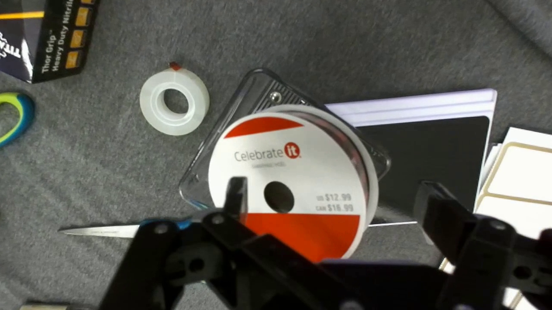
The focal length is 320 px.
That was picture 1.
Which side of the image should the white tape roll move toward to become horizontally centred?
right

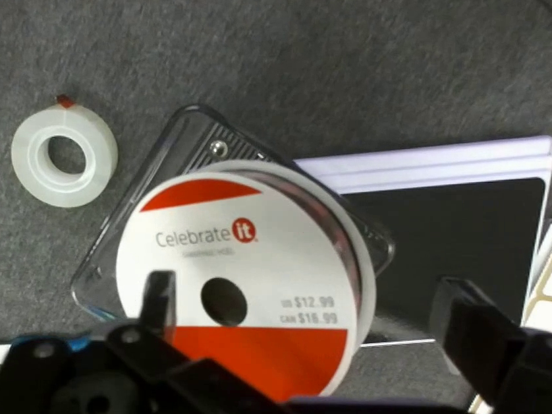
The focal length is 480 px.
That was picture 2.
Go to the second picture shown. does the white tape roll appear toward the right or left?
left

